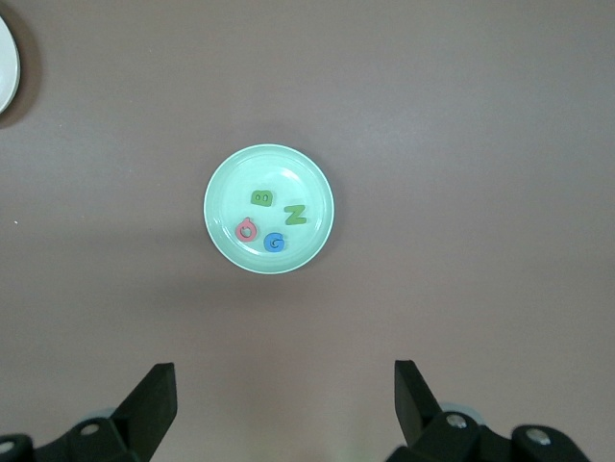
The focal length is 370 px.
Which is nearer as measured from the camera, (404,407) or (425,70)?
(404,407)

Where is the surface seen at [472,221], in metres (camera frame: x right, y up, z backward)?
(0.258, 0.017, -0.588)

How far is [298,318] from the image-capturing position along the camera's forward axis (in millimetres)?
618

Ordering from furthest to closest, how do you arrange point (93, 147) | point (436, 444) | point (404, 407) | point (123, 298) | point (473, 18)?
point (123, 298), point (93, 147), point (473, 18), point (404, 407), point (436, 444)

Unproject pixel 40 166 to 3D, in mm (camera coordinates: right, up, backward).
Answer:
(-429, 104, -587)

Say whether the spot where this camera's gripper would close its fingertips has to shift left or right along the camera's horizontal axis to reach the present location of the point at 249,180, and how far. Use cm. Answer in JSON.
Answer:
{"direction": "left", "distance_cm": 8.3}

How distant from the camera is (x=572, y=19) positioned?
54.1 cm

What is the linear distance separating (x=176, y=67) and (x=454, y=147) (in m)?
0.441

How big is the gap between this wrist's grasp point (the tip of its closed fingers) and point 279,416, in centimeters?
55.0

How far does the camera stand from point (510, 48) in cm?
54.8

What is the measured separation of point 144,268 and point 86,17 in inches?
15.32

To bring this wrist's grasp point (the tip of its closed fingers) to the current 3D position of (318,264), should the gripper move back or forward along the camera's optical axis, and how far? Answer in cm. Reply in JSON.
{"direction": "forward", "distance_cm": 44.0}

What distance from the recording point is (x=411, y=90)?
0.560m

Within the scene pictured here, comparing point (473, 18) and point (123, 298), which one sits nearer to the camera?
point (473, 18)

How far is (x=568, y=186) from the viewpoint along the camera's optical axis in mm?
577

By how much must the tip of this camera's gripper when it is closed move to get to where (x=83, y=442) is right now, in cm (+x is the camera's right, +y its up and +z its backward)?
(-5.0, 0.4, 6.6)

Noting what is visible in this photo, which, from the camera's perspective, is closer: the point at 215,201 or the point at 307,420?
the point at 215,201

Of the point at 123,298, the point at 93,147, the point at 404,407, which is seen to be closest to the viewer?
the point at 404,407

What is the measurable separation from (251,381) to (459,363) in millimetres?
356

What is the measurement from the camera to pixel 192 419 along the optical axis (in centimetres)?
65.0

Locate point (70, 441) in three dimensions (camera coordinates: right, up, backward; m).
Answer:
(-0.064, -0.056, -0.099)

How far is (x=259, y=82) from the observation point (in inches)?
22.13

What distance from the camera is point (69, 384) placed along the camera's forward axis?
0.644 metres

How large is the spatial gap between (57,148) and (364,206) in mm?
495

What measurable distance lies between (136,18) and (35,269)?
0.434 meters

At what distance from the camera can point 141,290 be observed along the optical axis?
615 mm

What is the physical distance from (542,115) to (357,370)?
0.499 metres
